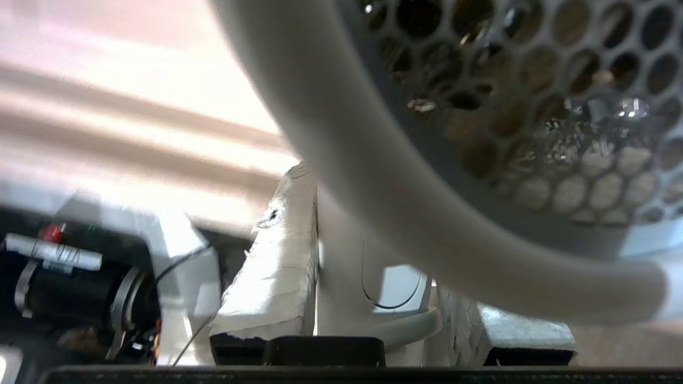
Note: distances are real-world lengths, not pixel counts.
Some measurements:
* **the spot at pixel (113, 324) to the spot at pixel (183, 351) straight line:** 12 centimeters
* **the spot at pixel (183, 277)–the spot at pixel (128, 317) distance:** 16 centimeters
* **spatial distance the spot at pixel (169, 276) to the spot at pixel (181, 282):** 2 centimeters
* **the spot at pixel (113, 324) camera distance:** 54 centimeters
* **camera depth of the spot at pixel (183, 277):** 49 centimeters
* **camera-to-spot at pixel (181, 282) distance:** 49 centimeters
